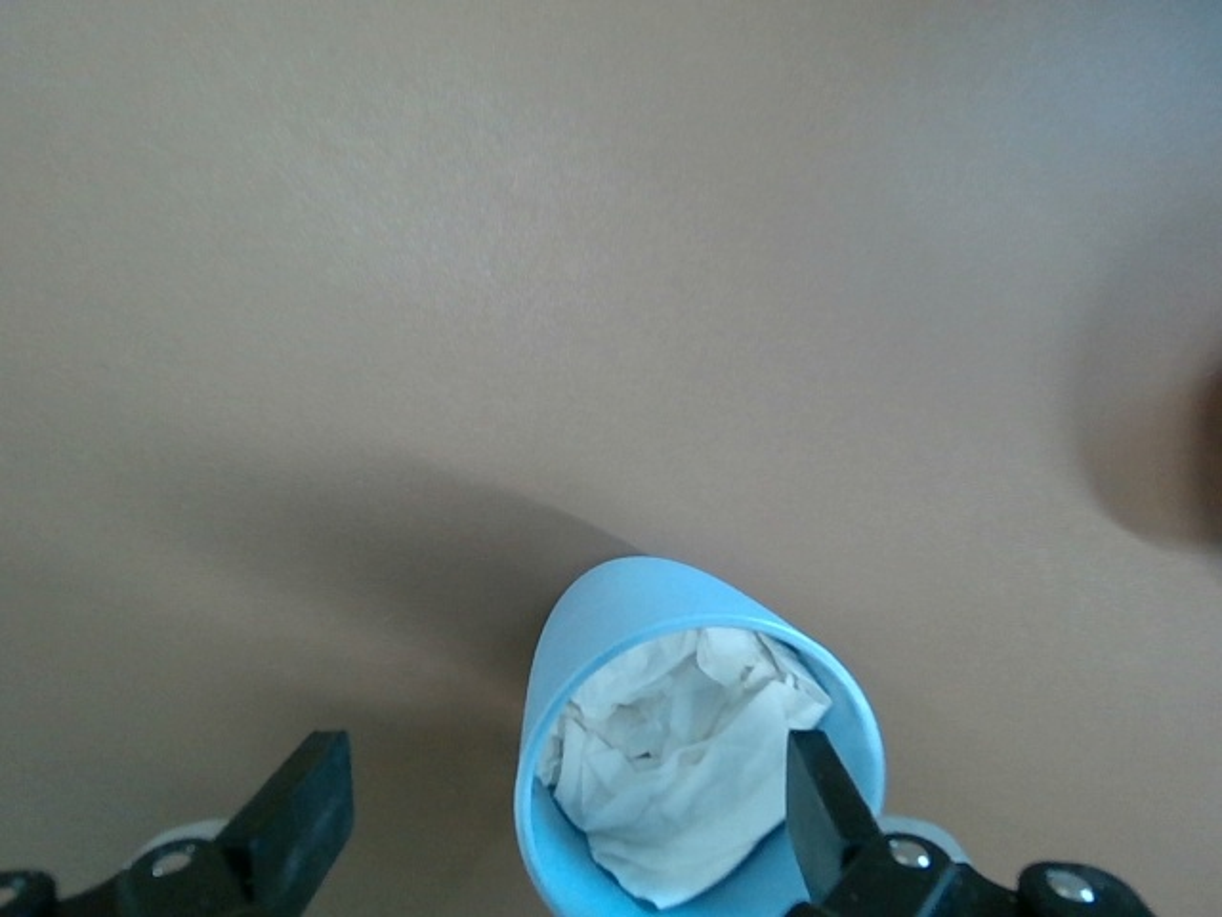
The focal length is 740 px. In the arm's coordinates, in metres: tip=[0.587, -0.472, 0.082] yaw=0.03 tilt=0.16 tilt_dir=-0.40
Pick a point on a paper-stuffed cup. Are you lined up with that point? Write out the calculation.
Paper-stuffed cup: pixel (695, 767)
Going straight down, the gripper lands at: (553, 637)
Error right in the image ≈ 0.033 m
Error up in the image ≈ -0.018 m
Image right, in the arm's axes = (cos(yaw), sin(yaw)) = (cos(0.03), sin(0.03)) = (1.000, 0.030)
Image up, in the arm's axes = (-sin(yaw), cos(yaw)) = (-0.030, 1.000)
Move = error right · image right + error up · image up = 0.033 · (1.000, 0.030) + (-0.018) · (-0.030, 1.000) = (0.034, -0.017) m
Goal = tip + move = (0.587, -0.472) + (0.034, -0.017) = (0.621, -0.489) m
Distance to move = √(0.034² + (-0.017)²) = 0.038 m
Lined up (within 0.02 m)? 0.038 ≥ 0.02, so no
